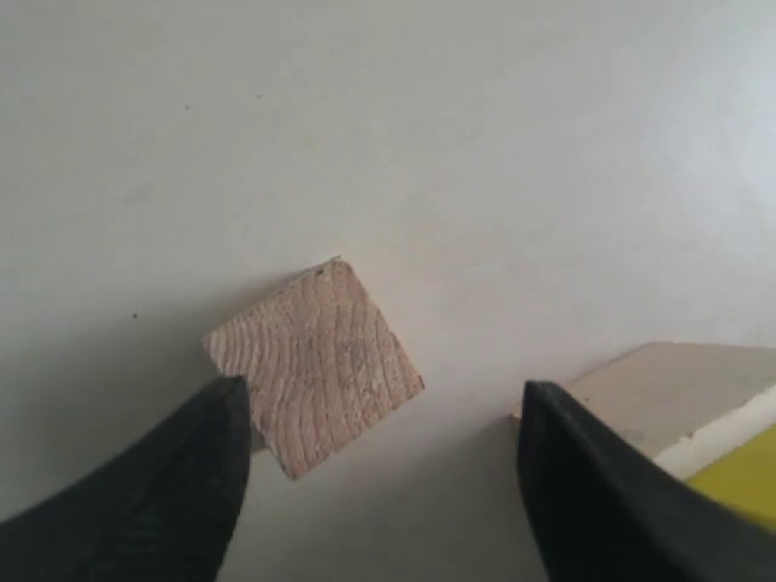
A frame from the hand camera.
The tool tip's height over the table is 10.7 centimetres.
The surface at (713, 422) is 7.8 centimetres above the table.
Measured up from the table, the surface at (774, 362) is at 6.4 centimetres.
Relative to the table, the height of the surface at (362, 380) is 5.0 centimetres.
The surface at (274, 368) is 5.0 centimetres above the table.
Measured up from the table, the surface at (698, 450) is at 7.8 centimetres.
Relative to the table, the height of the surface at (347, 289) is 5.0 centimetres.
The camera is 22.4 centimetres above the table.
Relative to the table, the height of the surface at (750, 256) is 0.0 centimetres.
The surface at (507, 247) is 0.0 centimetres above the table.
